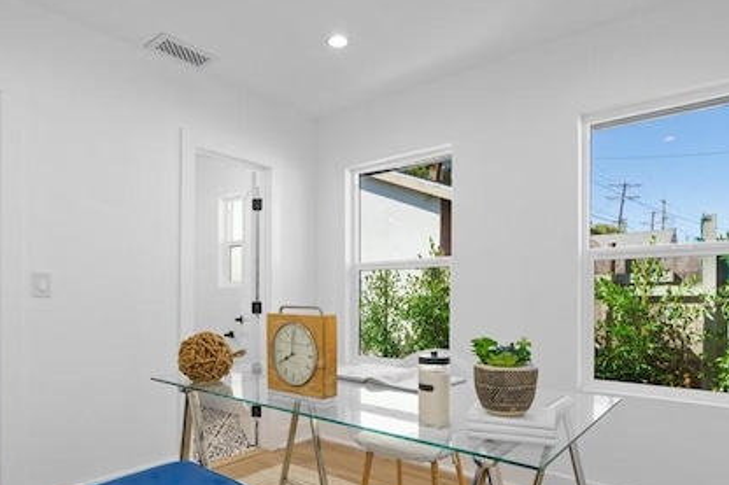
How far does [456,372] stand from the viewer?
2.21 m

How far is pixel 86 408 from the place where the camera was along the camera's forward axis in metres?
2.60

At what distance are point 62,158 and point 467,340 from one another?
2582 millimetres

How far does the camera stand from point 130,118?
2.98 meters

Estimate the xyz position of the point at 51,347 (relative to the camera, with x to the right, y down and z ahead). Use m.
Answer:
(-1.64, 0.56, 2.49)

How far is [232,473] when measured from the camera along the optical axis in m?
3.04

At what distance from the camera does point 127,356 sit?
2813 mm

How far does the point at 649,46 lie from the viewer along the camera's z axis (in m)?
2.74

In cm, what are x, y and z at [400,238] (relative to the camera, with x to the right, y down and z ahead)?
(27, -1, 381)

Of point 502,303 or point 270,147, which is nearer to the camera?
point 502,303

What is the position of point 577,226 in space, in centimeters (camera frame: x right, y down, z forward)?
(119, -7, 285)

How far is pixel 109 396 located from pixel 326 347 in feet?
6.18

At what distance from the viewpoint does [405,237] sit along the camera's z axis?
12.4 feet

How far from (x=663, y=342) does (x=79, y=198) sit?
3254mm

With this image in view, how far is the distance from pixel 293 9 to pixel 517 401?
231 centimetres

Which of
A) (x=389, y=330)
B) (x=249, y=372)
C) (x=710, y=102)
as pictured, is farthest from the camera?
(x=389, y=330)

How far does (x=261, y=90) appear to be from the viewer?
146 inches

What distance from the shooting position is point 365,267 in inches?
155

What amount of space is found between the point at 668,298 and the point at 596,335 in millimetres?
404

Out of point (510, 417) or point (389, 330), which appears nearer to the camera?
point (510, 417)

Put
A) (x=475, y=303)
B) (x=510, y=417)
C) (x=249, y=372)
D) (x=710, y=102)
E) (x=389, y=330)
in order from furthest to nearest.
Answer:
(x=389, y=330) → (x=475, y=303) → (x=710, y=102) → (x=249, y=372) → (x=510, y=417)

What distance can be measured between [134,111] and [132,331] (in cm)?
132
